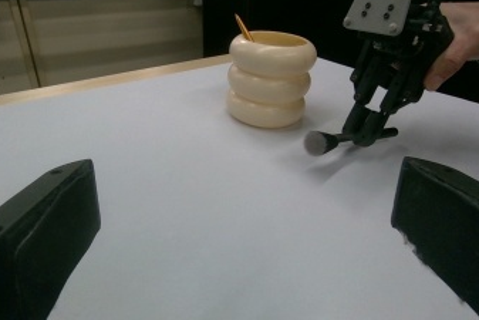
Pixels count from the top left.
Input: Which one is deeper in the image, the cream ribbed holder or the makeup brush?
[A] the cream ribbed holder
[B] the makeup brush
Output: A
